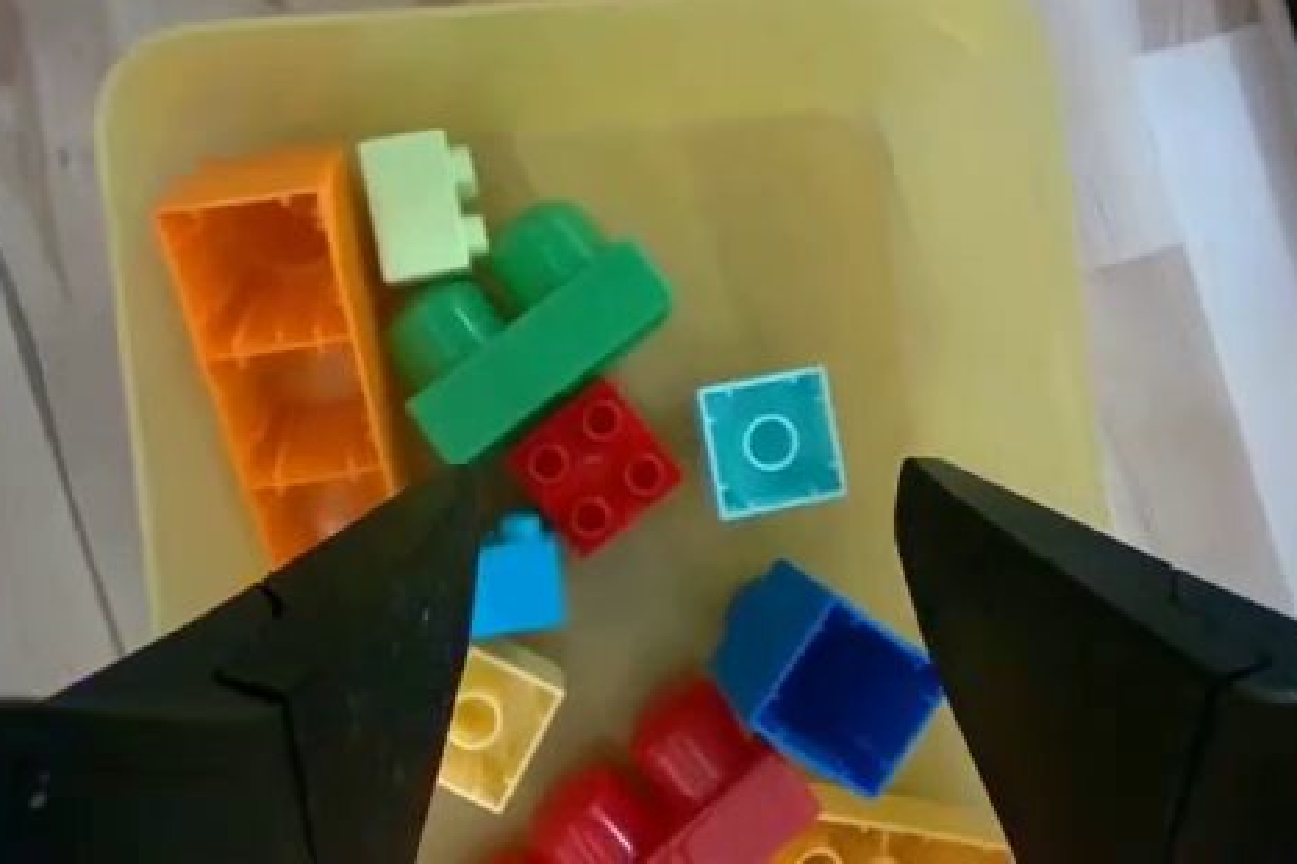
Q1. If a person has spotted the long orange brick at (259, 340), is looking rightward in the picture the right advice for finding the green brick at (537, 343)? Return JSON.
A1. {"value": "yes"}

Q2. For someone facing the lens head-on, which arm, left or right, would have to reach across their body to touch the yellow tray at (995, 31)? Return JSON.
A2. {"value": "right"}

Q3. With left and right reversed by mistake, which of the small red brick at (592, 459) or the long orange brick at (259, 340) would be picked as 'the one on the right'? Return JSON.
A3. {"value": "the long orange brick"}

